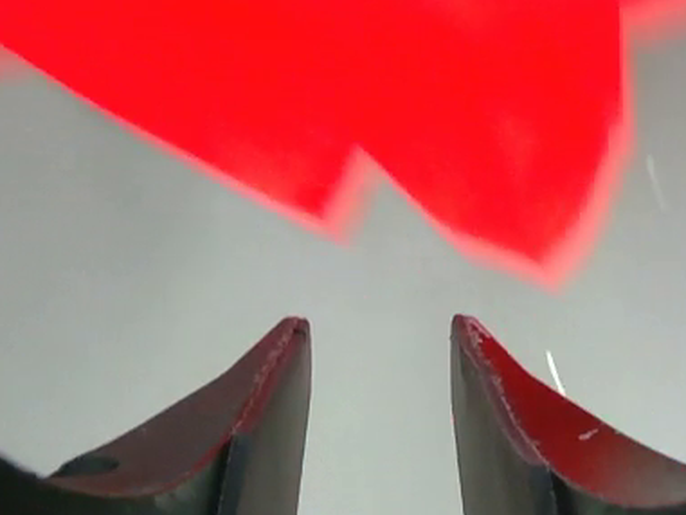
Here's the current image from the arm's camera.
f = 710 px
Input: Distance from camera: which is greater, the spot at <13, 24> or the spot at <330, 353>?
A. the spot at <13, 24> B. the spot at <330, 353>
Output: B
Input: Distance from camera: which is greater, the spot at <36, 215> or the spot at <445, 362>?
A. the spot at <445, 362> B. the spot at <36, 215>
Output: A
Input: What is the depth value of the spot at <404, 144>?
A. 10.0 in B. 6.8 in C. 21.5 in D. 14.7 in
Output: A
